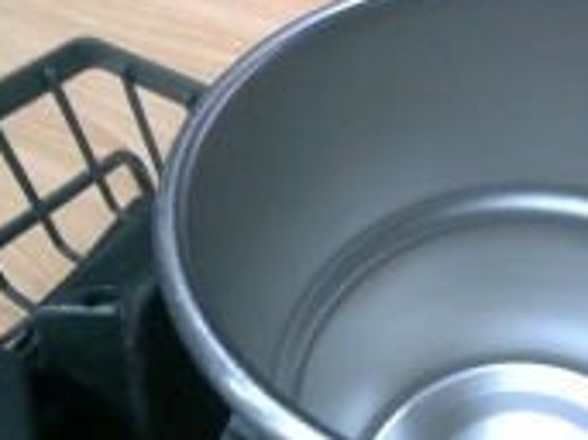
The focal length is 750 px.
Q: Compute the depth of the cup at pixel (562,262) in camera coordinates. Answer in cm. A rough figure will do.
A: 11 centimeters
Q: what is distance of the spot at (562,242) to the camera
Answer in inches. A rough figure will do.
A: 4 inches
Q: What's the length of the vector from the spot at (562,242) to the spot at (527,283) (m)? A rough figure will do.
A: 0.01 meters
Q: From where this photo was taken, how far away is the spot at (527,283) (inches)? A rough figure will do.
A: 4 inches
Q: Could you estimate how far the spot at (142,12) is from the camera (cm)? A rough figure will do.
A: 46 centimeters
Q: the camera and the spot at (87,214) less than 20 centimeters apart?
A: no
